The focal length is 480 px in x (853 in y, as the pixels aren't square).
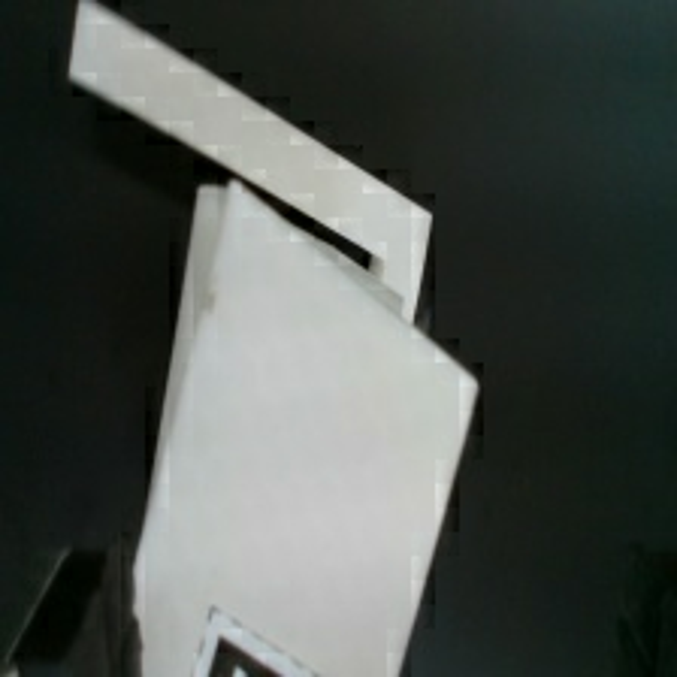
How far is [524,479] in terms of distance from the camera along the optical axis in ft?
0.986

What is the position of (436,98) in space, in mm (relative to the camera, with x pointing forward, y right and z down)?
(268, 52, -74)

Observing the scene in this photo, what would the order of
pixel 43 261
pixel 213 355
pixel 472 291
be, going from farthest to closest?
pixel 472 291 → pixel 43 261 → pixel 213 355

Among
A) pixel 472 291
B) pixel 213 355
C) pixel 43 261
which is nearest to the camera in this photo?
pixel 213 355

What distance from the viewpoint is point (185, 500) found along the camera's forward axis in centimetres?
9.6

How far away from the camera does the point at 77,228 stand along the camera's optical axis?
0.240 m

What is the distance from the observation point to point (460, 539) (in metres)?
0.296

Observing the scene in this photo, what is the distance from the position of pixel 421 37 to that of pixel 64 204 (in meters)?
0.191

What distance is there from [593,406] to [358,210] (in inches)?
7.00

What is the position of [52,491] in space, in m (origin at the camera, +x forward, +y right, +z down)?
(0.249, -0.151, 0.046)

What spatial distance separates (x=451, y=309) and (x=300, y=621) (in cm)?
19.8

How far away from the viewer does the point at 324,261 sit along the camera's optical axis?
0.317 feet

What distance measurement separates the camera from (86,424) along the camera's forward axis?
0.818 feet

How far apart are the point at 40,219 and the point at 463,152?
0.223 meters

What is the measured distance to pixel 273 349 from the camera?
96 millimetres

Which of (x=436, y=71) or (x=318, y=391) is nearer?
(x=318, y=391)

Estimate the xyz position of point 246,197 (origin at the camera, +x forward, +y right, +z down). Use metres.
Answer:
(0.093, -0.019, -0.015)

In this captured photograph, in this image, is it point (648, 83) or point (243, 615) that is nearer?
point (243, 615)

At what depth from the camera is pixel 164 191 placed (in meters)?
0.246

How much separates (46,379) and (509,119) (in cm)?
26.3

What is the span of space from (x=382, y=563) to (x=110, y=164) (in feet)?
0.656

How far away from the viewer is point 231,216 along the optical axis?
93 mm

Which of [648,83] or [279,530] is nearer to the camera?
[279,530]
